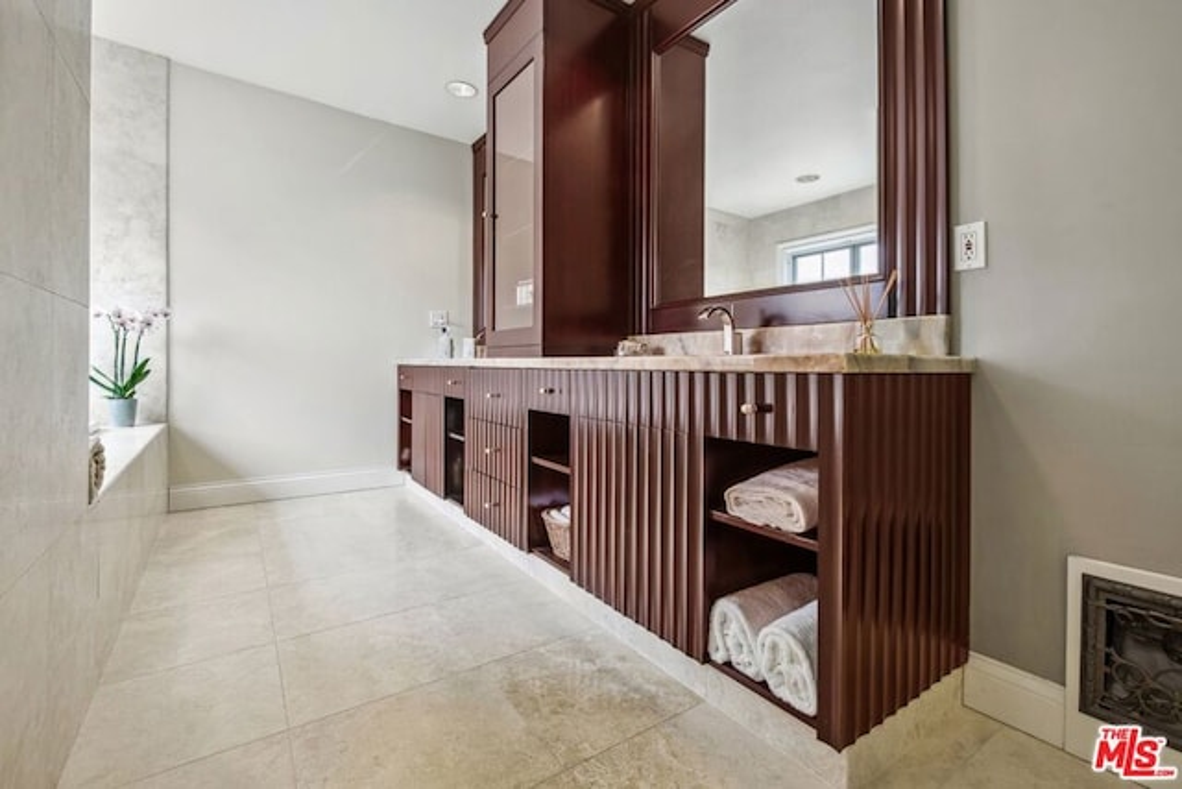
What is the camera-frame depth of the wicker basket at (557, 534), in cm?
193.6
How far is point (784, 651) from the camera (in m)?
1.112
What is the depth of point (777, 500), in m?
1.160
